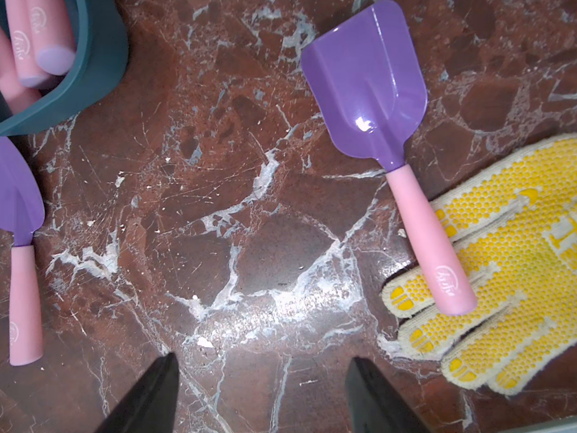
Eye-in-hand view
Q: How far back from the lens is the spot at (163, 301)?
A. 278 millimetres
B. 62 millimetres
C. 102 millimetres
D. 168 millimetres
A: A. 278 millimetres
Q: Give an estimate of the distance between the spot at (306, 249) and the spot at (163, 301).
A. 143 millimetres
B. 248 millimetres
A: A. 143 millimetres
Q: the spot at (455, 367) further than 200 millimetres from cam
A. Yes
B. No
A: A. Yes
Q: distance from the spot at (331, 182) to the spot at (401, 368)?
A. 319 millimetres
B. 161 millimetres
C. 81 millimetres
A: B. 161 millimetres
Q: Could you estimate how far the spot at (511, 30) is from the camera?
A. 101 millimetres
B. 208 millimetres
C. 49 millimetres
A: B. 208 millimetres
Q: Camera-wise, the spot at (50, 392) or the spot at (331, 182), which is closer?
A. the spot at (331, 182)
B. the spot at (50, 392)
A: A. the spot at (331, 182)
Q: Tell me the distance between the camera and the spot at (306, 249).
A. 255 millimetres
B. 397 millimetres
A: A. 255 millimetres
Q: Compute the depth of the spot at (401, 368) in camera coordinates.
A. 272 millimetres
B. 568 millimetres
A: A. 272 millimetres
